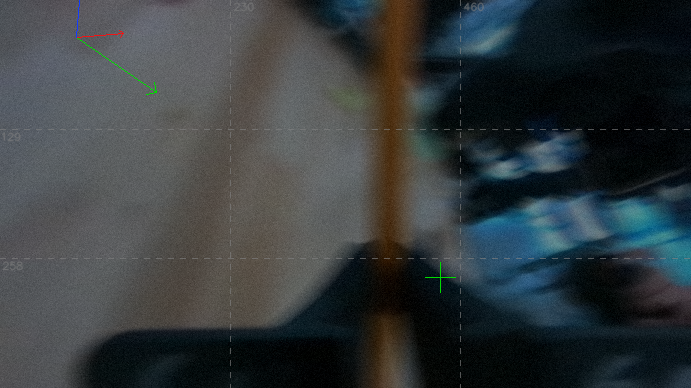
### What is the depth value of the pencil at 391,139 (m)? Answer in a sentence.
The pencil at 391,139 sits about 0.074 m away.

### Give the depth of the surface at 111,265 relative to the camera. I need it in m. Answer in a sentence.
The surface at 111,265 sits about 0.163 m away.

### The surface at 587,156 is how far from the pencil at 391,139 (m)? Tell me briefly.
~0.173 m

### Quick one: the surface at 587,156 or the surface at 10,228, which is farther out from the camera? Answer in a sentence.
The surface at 587,156 is the farther one.

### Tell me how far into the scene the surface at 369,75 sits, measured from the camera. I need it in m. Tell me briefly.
About 0.548 m from the camera.

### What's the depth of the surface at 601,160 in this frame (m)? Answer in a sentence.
It's 0.191 m away.

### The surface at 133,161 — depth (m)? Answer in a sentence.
I'd estimate 0.194 m.

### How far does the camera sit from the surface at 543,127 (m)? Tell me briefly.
Roughly 0.186 m from the viewpoint.

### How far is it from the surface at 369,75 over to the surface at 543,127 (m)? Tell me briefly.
Somewhere around 0.400 m.

